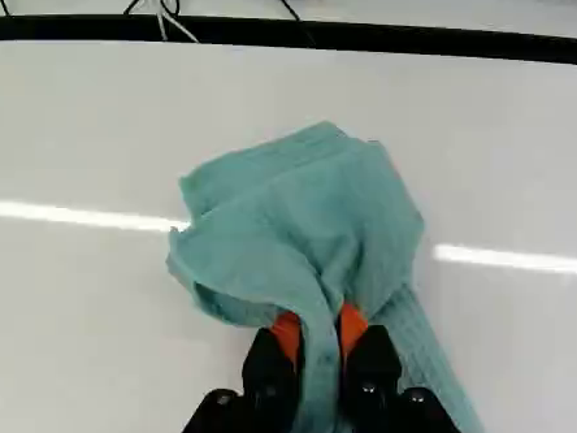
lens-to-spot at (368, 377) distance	114 millimeters.
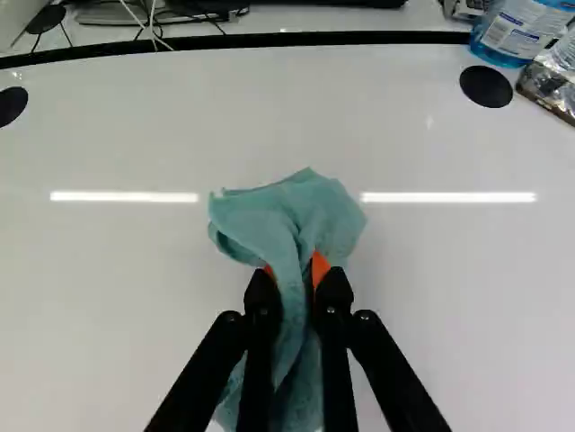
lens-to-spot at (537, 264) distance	273 millimeters.
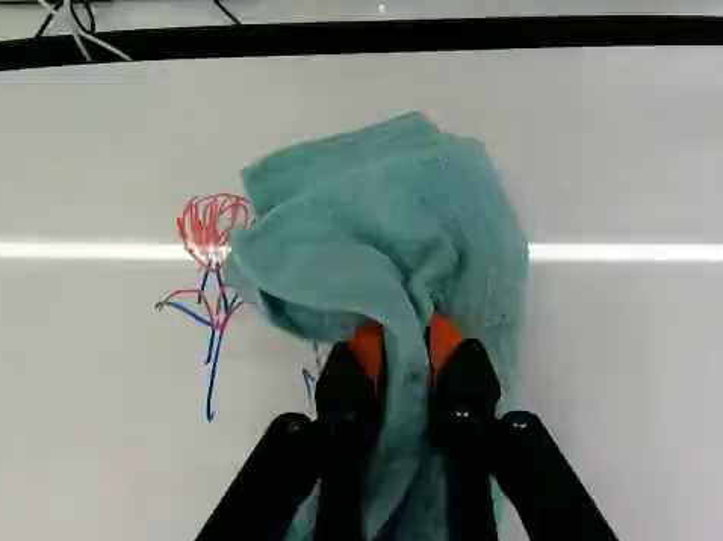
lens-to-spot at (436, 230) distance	166 millimeters.
